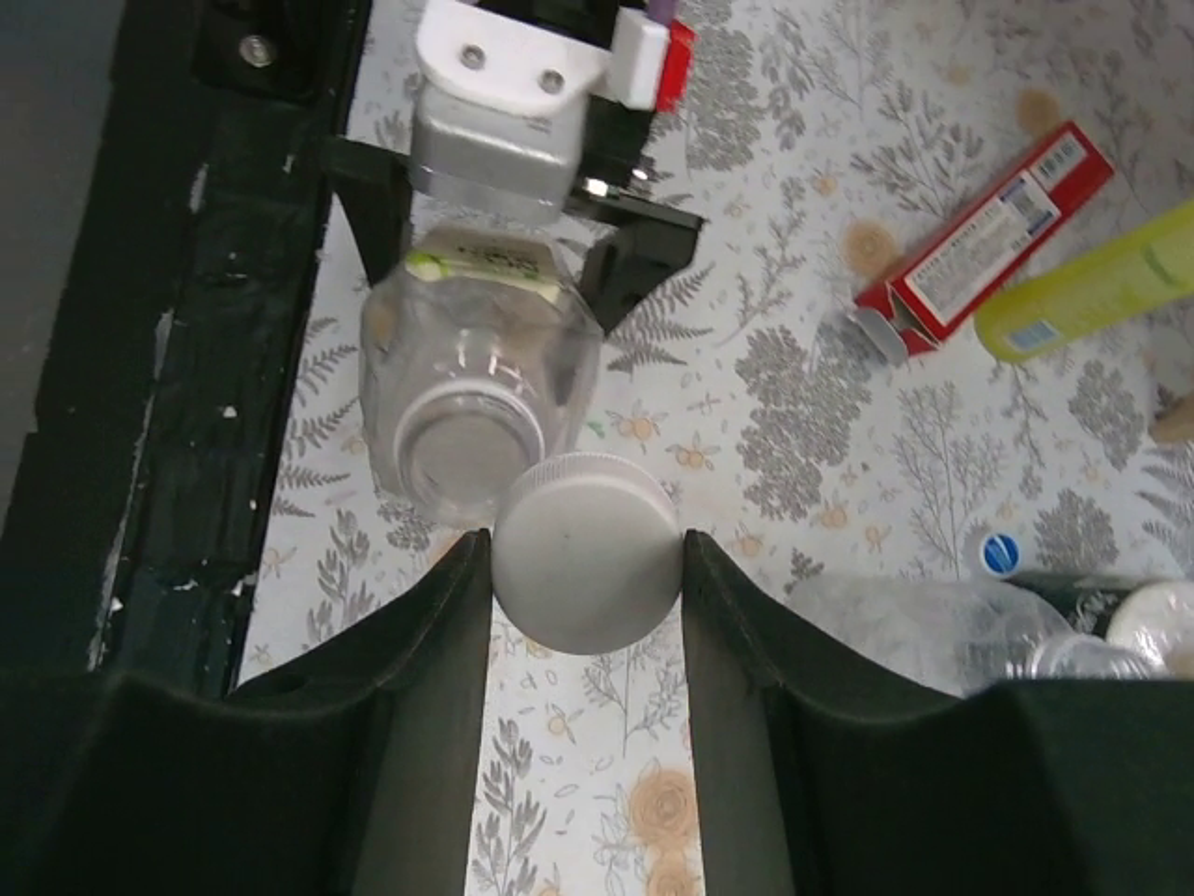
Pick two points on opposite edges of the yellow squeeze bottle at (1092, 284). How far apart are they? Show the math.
True span ≈ 4.1 cm
Edge pixels: (1080, 258), (1112, 324)
Span in the image = sqrt((1112 - 1080)^2 + (324 - 258)^2) = 73 px
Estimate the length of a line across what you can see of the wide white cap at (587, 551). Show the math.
True span ≈ 4.1 cm
Edge pixels: (587, 454), (587, 654)
Span in the image = 654 - 454 = 200 px
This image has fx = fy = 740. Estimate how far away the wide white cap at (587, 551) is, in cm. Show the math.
Distance from the camera = focal length * true span / span in the image = 740 * 4.1 / 200 = 15.2 cm
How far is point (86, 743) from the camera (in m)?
0.033
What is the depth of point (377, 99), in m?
0.435
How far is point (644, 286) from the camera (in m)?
0.274
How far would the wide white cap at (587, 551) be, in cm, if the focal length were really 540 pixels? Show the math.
Distance from the camera = focal length * true span / span in the image = 540 * 4.1 / 200 = 11.1 cm
